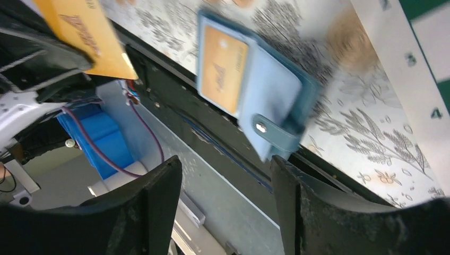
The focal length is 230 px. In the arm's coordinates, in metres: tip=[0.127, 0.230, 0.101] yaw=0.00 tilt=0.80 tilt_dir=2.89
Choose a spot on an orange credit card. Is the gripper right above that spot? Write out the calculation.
Orange credit card: pixel (225, 50)
Spot straight below the gripper: (287, 113)
Error right in the image ~ -0.086 m
Error up in the image ~ 0.026 m
Image right, in the arm's axes = (cos(yaw), sin(yaw)) = (cos(0.00), sin(0.00)) = (1.000, 0.000)
Image up, in the arm's axes = (-sin(yaw), cos(yaw)) = (0.000, 1.000)
Move = error right * image right + error up * image up = -0.086 * (1.000, 0.000) + 0.026 * (0.000, 1.000) = (-0.086, 0.026) m
Target = tip + move = (0.127, 0.230) + (-0.086, 0.026) = (0.041, 0.256) m
Length of the move = sqrt((-0.086)**2 + 0.026**2) = 0.090 m
Lined up (within 0.02 m)? 0.090 >= 0.02, so no
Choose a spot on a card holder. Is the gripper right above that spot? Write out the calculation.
Card holder: pixel (252, 82)
Spot straight below the gripper: (287, 113)
Error right in the image ~ -0.052 m
Error up in the image ~ 0.003 m
Image right, in the arm's axes = (cos(yaw), sin(yaw)) = (cos(0.00), sin(0.00)) = (1.000, 0.000)
Image up, in the arm's axes = (-sin(yaw), cos(yaw)) = (0.000, 1.000)
Move = error right * image right + error up * image up = -0.052 * (1.000, 0.000) + 0.003 * (0.000, 1.000) = (-0.052, 0.003) m
Target = tip + move = (0.127, 0.230) + (-0.052, 0.003) = (0.075, 0.233) m
Length of the move = sqrt((-0.052)**2 + 0.003**2) = 0.052 m
Lined up (within 0.02 m)? 0.052 >= 0.02, so no
